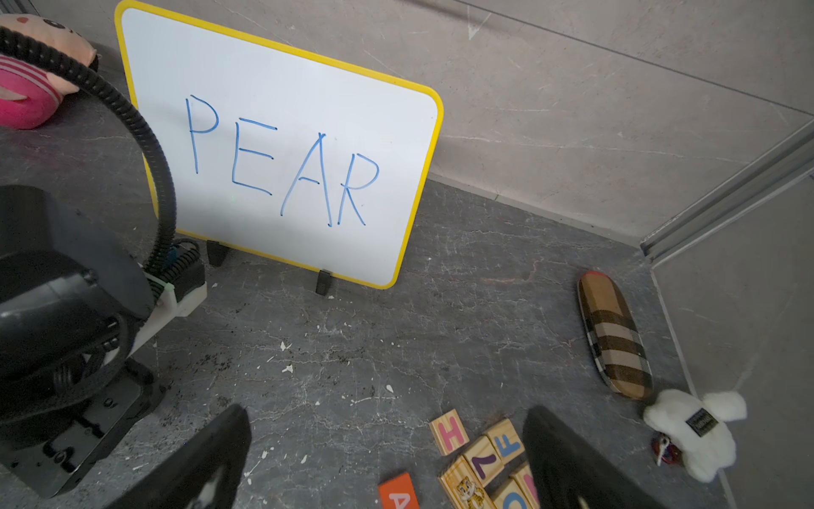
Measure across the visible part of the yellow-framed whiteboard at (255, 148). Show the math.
Physical span ≈ 24.4 cm
Edges: (222, 261), (286, 45)
Span in the image = sqrt((286 - 222)^2 + (261 - 45)^2) = 225 px
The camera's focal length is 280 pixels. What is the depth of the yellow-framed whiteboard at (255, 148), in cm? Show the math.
Distance = focal length * physical span / span in the image = 280 * 24.4 / 225 = 30.4 cm
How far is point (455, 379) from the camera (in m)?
0.332
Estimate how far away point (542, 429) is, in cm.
8.5
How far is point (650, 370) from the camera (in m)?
0.350
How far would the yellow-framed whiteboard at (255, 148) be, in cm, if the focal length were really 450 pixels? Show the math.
Distance = focal length * physical span / span in the image = 450 * 24.4 / 225 = 48.8 cm
